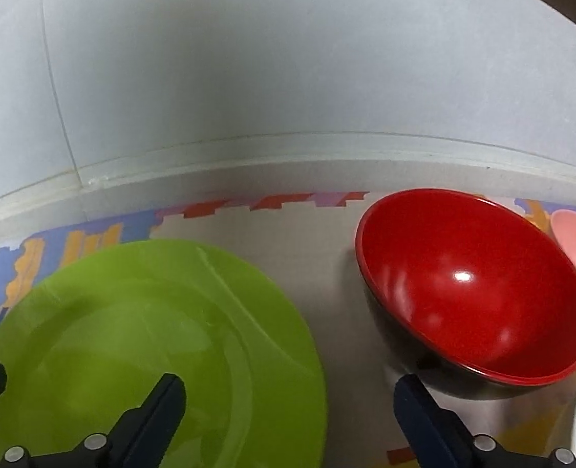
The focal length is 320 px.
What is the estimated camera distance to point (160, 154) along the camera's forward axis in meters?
0.25

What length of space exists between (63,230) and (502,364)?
349mm

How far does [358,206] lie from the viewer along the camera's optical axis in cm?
25.2

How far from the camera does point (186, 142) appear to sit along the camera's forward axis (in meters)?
0.25

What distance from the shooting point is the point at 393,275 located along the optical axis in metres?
0.16

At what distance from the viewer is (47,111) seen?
7.94 inches

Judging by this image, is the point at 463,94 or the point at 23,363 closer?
the point at 23,363

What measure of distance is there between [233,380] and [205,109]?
0.20 metres

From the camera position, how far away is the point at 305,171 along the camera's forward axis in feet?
0.85

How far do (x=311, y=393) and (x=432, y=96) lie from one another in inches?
10.11

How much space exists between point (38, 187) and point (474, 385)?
357 mm

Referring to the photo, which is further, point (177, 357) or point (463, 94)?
point (463, 94)

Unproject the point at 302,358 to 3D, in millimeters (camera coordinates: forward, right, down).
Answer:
(131, 7, 54)

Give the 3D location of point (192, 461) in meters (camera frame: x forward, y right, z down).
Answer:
(0.108, -0.043, 0.097)

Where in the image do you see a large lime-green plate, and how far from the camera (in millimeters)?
(121, 346), 156 millimeters

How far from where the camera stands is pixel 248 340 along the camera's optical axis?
0.14 metres

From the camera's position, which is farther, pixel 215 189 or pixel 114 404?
pixel 215 189

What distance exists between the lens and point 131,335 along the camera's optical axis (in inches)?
6.34
